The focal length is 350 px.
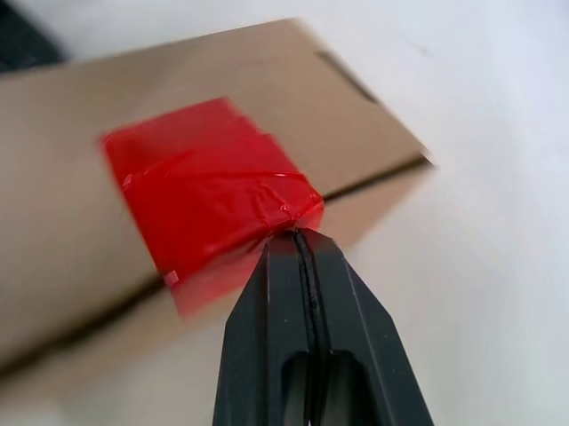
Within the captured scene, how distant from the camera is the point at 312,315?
0.207ft

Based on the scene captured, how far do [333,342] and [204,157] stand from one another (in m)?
0.063

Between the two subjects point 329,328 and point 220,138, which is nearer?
point 329,328

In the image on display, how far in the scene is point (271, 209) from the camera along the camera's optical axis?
0.296 ft

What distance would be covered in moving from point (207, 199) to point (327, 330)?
47 mm

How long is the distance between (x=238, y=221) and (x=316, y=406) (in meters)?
0.045

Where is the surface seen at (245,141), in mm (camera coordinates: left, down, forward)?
(10, -22, 107)

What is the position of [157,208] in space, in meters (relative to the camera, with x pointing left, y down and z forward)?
(0.030, -0.001, 0.087)

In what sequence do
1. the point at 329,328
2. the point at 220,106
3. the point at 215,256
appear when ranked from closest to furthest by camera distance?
the point at 329,328
the point at 215,256
the point at 220,106

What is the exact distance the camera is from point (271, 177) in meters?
0.099

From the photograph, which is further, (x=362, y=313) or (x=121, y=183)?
(x=121, y=183)

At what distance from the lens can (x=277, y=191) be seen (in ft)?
0.314

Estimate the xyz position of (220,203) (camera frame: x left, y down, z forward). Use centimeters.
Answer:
(1.5, -0.2, 9.0)

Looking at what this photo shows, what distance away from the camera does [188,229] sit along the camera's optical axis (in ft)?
0.278

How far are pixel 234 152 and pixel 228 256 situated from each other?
1.28 inches

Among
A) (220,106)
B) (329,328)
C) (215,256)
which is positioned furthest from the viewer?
(220,106)

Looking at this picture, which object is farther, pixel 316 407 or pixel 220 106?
pixel 220 106

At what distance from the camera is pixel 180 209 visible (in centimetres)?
8.8

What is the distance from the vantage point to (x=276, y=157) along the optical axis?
0.106 m

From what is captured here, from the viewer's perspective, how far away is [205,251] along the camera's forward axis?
83 millimetres

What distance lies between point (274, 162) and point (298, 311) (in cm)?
5.3

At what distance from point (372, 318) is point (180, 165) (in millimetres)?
64

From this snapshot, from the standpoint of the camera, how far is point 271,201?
0.092 metres
